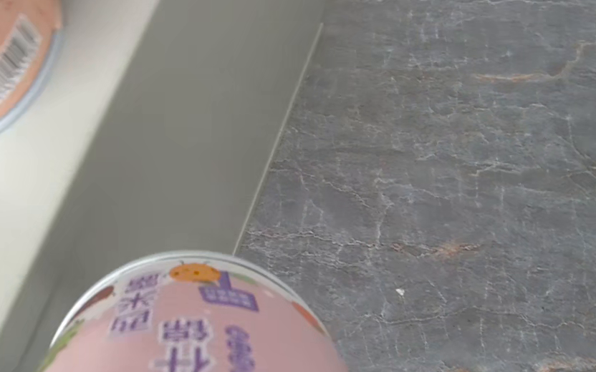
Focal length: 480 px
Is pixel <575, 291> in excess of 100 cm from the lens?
no
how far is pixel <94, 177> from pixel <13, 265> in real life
approx. 3.5 cm
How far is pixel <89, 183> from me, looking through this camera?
approx. 13.8 cm
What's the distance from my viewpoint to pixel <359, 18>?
approx. 55.9 cm
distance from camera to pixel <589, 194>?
approx. 50.8 cm
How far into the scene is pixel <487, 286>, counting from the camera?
approx. 47.9 cm
